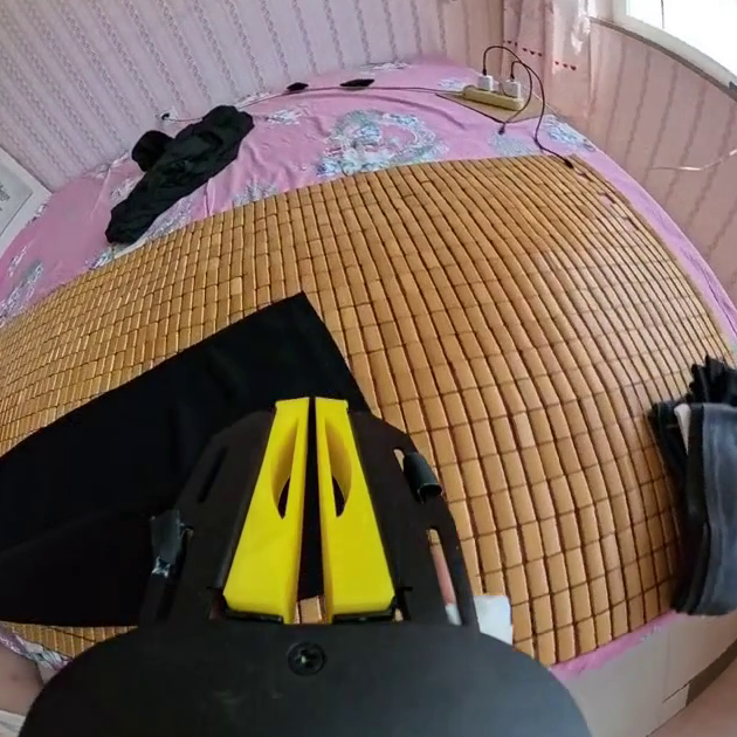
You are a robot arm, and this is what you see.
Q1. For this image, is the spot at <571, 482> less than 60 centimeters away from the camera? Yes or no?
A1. Yes.

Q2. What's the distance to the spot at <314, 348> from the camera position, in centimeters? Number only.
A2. 42.5

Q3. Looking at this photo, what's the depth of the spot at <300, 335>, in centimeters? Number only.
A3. 43.7

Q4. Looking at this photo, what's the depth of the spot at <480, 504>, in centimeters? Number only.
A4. 31.7

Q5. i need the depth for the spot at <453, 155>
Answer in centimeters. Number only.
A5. 64.8

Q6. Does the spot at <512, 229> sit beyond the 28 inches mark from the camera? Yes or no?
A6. No.

